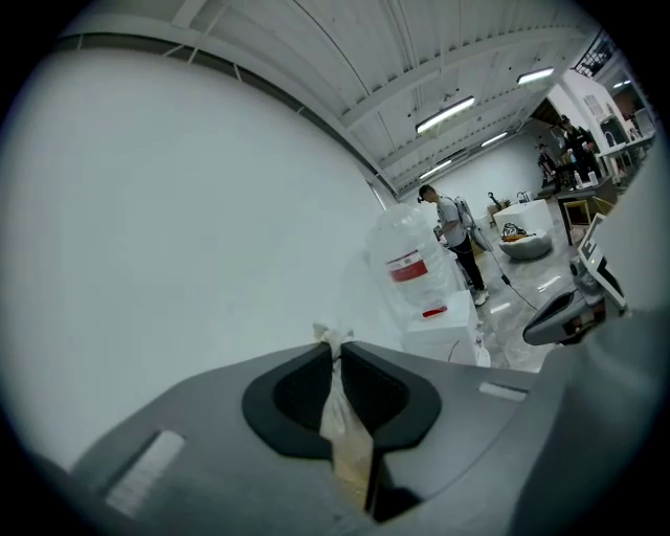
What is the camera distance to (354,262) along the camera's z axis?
2.242ft

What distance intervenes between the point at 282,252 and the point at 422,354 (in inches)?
29.25

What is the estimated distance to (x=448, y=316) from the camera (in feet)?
1.759

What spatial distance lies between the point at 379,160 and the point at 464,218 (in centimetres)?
237.1

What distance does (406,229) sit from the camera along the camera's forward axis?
0.581 meters

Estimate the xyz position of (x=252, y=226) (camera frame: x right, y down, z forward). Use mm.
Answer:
(-193, -91, 353)

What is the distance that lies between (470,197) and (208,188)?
6178 mm

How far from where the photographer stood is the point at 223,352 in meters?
0.205

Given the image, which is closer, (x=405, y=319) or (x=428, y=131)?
(x=405, y=319)

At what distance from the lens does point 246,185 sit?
38.3cm

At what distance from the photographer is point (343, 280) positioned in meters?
0.562

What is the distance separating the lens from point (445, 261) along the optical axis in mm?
579

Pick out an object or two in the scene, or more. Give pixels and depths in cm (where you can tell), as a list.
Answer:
- cream cloth (342, 419)
- dispenser (425, 289): 56.9 cm

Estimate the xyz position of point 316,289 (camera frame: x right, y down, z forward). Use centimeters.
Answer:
(-4.5, 7.1, 43.8)

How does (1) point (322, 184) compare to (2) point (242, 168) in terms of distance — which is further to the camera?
(1) point (322, 184)

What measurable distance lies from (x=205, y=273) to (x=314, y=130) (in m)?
1.692

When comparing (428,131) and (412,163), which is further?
(412,163)

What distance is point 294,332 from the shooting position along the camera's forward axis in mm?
326
